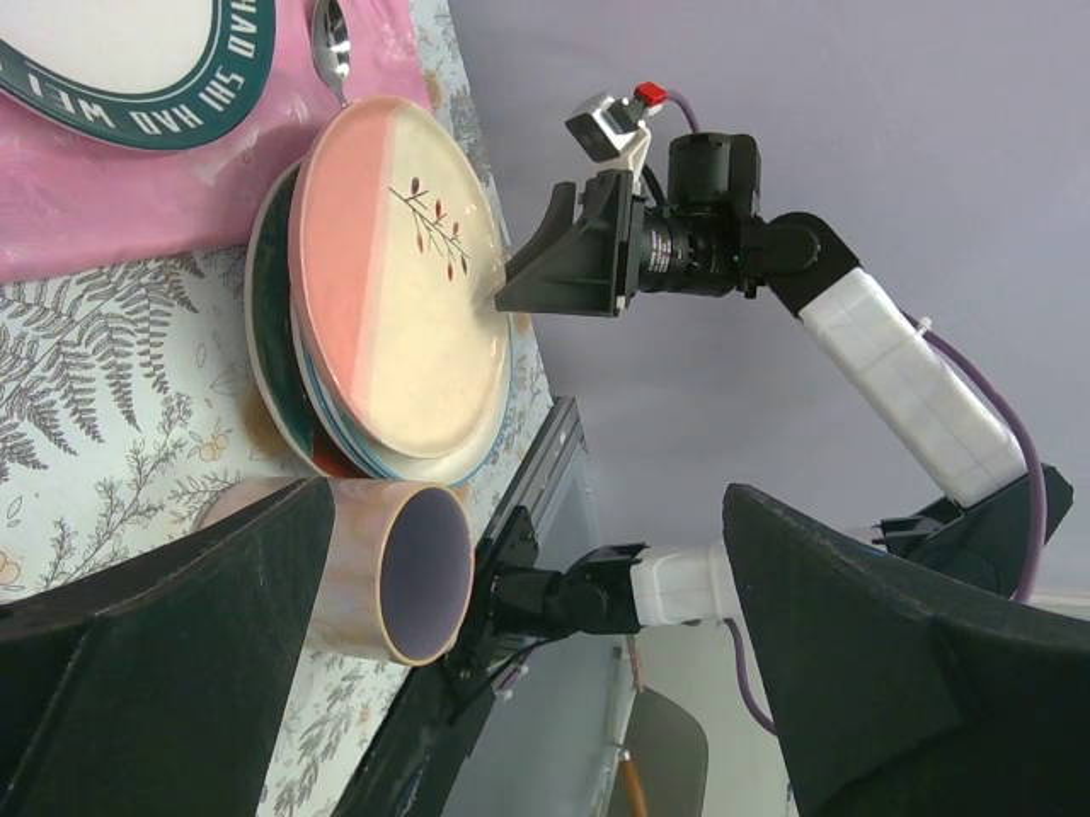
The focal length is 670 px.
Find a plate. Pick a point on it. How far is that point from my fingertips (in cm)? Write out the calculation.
Where the fingertips would meet: pixel (525, 495), depth ~ 14.9 cm
Plate: pixel (395, 247), depth ~ 38.4 cm
Ahead = object depth - fingertip depth = 38.4 - 14.9 = 23.5 cm
Right of the fingertips ~ -7.7 cm
Down from the fingertips ~ -11.4 cm
Straight-line distance = sqrt(ahead**2 + right**2 + down**2) = sqrt(23.5**2 + (-7.7)**2 + (-11.4)**2) = 27.2 cm
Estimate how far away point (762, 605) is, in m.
0.12
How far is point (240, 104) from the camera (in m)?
0.34
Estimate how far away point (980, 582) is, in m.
0.44
